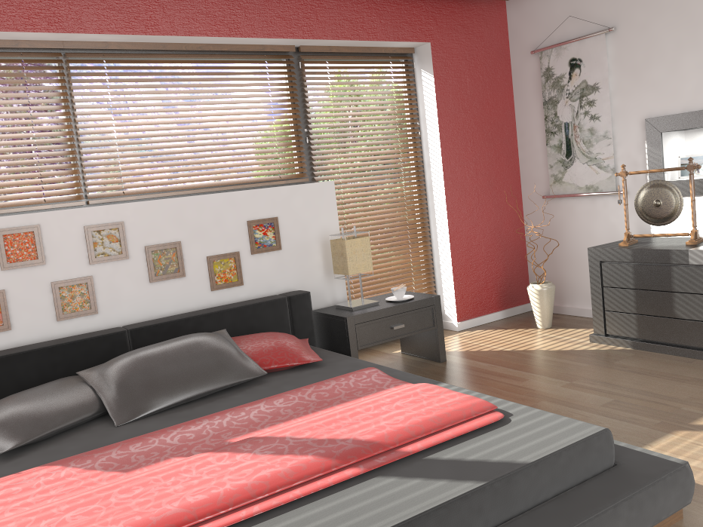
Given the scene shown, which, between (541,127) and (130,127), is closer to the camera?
(130,127)

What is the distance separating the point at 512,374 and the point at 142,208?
2.25 meters

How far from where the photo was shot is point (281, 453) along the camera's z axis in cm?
208

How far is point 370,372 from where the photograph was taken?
289cm

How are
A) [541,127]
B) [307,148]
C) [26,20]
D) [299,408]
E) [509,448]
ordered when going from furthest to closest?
[541,127] > [307,148] > [26,20] > [299,408] > [509,448]

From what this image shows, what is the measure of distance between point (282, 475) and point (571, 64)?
12.7 ft

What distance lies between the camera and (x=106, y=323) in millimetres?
3488

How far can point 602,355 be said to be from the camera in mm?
3980

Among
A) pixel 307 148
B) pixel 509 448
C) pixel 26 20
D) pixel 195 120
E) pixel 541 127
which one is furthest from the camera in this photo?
pixel 541 127

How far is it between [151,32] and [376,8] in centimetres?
158

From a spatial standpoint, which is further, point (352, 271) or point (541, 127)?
point (541, 127)

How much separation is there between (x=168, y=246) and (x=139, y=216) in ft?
0.74

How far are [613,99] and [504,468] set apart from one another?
337 centimetres

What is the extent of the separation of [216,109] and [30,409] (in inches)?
84.1

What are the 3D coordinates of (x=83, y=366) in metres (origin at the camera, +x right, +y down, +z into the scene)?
(-1.31, 0.50, 3.25)

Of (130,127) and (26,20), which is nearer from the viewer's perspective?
(26,20)

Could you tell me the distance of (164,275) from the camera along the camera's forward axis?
3640mm

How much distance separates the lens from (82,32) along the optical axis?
3.46m

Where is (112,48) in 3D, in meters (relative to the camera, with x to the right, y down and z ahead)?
(-1.33, -1.20, 3.70)

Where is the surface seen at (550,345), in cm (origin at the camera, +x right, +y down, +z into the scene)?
(127, 53, 431)

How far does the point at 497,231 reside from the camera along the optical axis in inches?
204

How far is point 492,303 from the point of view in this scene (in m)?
5.18

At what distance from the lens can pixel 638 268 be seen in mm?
3946
